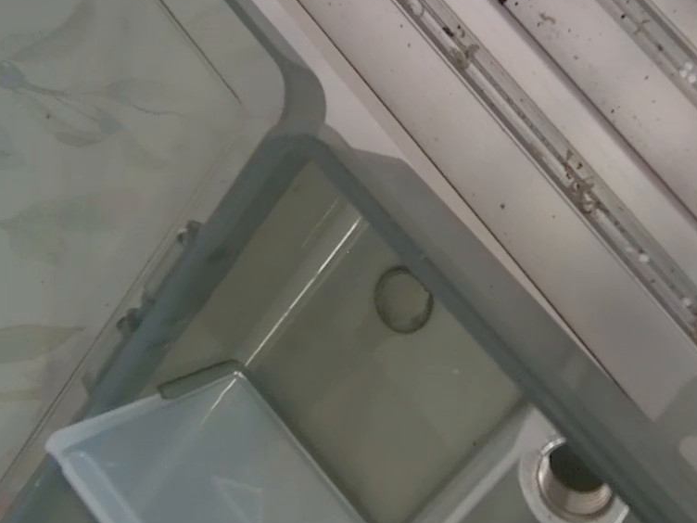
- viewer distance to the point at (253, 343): 17 centimeters
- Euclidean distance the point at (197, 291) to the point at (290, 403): 5 centimeters
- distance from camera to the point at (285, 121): 12 centimeters
